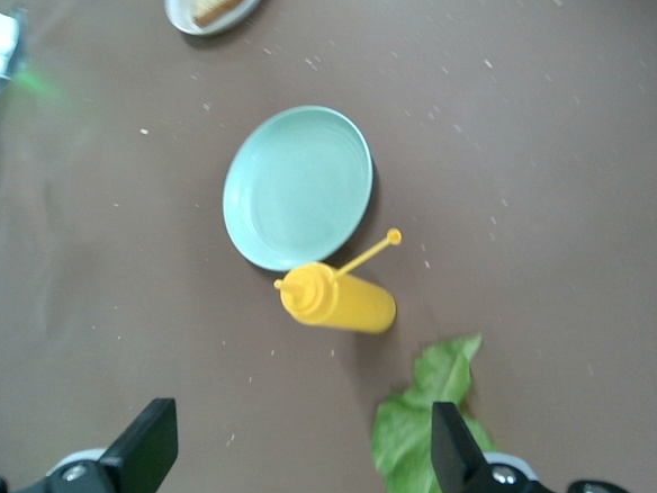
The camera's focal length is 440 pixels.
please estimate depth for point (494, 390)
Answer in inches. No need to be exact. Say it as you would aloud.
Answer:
fifteen inches
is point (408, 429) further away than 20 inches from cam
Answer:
no
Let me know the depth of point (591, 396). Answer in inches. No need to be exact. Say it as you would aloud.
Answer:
fourteen inches
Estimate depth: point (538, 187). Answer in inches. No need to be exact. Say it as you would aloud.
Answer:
sixteen inches
